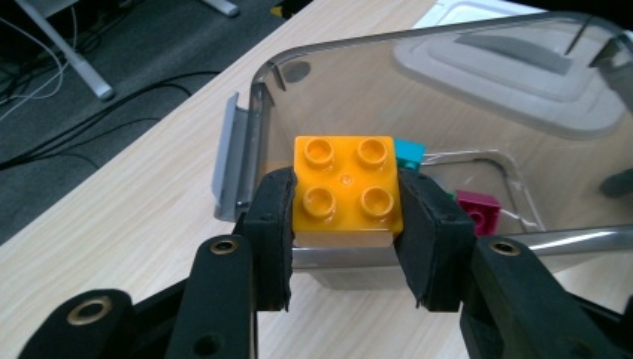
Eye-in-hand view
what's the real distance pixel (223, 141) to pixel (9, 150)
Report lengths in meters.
1.738 meters.
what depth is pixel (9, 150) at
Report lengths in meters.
1.388 meters.
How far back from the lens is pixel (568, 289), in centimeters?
24.3 centimeters.
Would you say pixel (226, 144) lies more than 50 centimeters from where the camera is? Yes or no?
No.
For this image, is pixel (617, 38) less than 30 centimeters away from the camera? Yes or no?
Yes.
